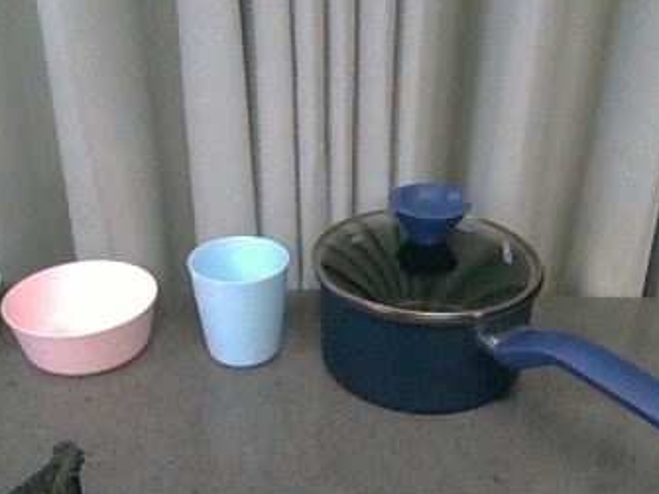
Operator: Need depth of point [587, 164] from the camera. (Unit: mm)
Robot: Around 705 millimetres.
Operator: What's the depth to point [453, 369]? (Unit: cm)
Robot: Around 53.9 centimetres.
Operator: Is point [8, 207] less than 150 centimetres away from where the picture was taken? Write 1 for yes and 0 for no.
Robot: 1
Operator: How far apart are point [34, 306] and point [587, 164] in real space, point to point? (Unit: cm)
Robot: Around 49.1 centimetres.
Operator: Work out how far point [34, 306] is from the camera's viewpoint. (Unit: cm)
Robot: Around 63.7 centimetres.
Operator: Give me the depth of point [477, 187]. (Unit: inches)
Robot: Around 27.9 inches.
